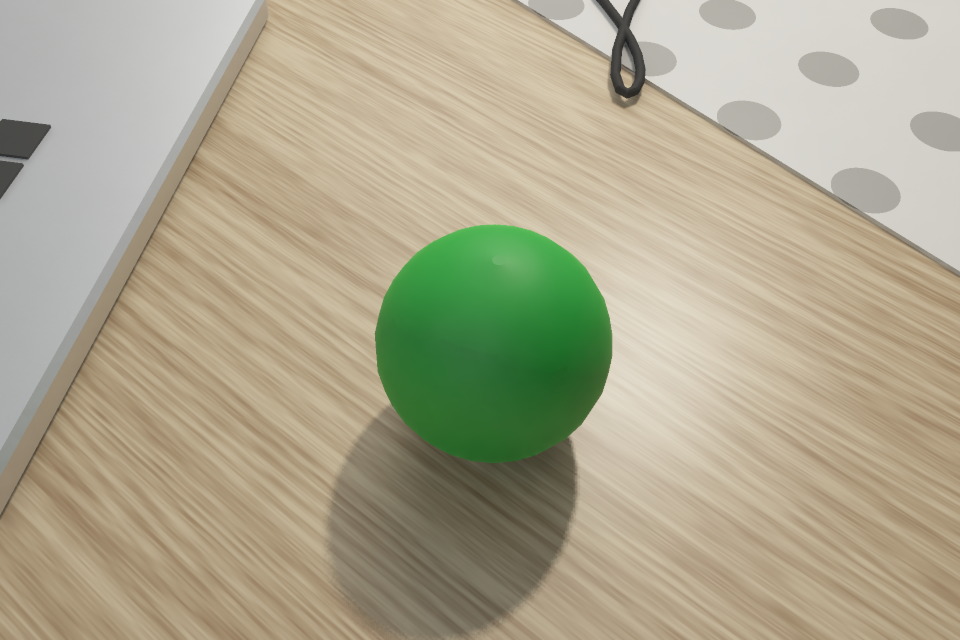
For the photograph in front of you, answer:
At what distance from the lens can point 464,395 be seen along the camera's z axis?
0.693 feet

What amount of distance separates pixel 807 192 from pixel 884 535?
12.4 centimetres

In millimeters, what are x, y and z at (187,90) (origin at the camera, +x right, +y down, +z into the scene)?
(-97, -76, 325)

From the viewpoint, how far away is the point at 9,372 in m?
0.247

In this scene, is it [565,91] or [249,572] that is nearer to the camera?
[249,572]

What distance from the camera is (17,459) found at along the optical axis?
23.6 centimetres

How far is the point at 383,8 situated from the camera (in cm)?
38.3

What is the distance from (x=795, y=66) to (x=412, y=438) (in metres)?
0.213

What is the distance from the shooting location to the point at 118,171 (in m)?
0.298

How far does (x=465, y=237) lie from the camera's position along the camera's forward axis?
0.223m

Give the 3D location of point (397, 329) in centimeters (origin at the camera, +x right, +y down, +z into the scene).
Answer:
(-1.8, 0.2, 21.8)

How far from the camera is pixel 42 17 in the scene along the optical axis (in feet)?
1.149

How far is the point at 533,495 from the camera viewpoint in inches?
9.53

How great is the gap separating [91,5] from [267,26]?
0.062 meters

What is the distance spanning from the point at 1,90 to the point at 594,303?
0.220m

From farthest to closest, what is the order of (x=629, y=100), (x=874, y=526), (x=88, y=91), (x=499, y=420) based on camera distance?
(x=629, y=100)
(x=88, y=91)
(x=874, y=526)
(x=499, y=420)

